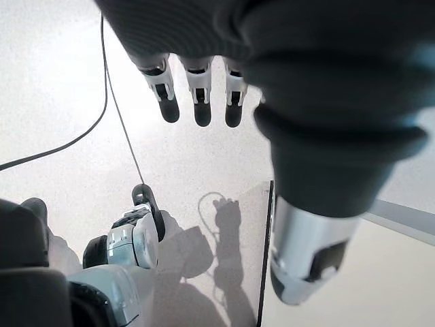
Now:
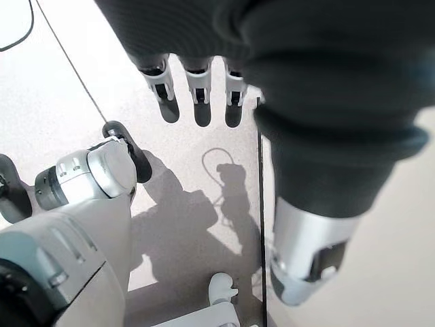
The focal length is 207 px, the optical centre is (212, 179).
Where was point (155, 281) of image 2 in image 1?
out of view
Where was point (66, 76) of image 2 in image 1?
[115, 144]
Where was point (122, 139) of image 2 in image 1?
[148, 204]
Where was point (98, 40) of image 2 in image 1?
[148, 121]
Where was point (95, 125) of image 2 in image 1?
[127, 186]
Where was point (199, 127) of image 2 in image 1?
[216, 198]
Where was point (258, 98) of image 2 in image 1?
[273, 181]
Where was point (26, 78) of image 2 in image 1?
[82, 142]
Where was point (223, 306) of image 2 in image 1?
out of view
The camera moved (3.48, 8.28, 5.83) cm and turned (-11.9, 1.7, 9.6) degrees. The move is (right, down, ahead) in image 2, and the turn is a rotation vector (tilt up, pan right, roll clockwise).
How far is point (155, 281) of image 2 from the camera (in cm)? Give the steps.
Match in image 1: out of view, so can't triangulate
Depth by eye: about 76.2 cm
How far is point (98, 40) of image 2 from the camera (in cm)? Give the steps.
Match in image 1: (148, 121)
Lens distortion: too large to triangulate
Depth by eye: about 55.4 cm
